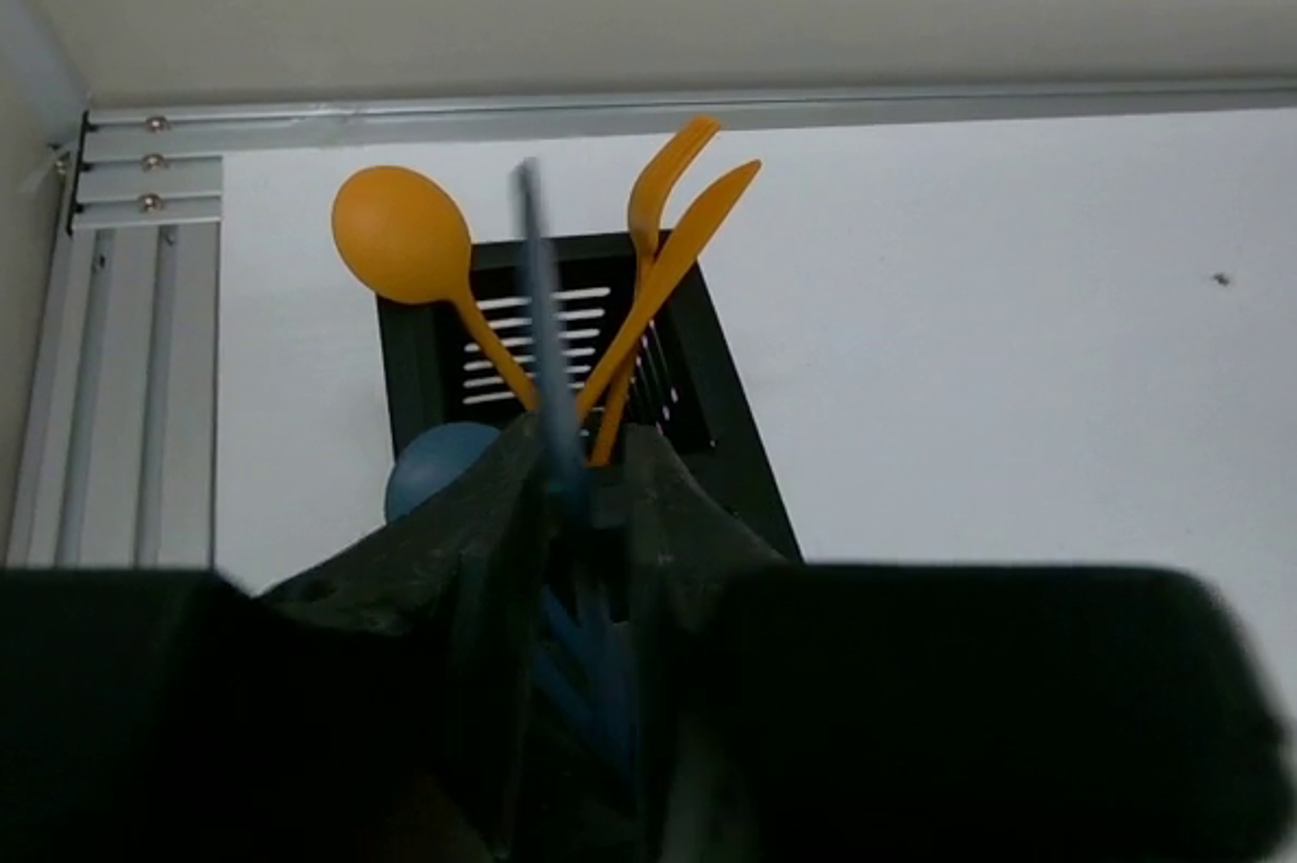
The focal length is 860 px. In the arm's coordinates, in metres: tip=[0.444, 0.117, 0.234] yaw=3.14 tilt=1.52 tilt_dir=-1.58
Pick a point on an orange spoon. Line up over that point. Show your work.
Orange spoon: pixel (404, 240)
Going straight down, the gripper lands at: (525, 728)
Error right in the picture ≈ -0.050 m
Error up in the picture ≈ 0.100 m
Picture right, in the arm's axes = (cos(yaw), sin(yaw)) = (cos(3.14), sin(3.14)) = (-1.000, 0.002)
Picture up, in the arm's axes = (-sin(yaw), cos(yaw)) = (-0.002, -1.000)
Move = error right * picture right + error up * picture up = -0.050 * (-1.000, 0.002) + 0.100 * (-0.002, -1.000) = (0.050, -0.100) m
Target = tip + move = (0.444, 0.117) + (0.050, -0.100) = (0.494, 0.017) m
Distance to move = sqrt(0.050^2 + (-0.100)^2) = 0.112 m
Lined up to begin with (within 0.02 m)? 0.112 >= 0.02, so no
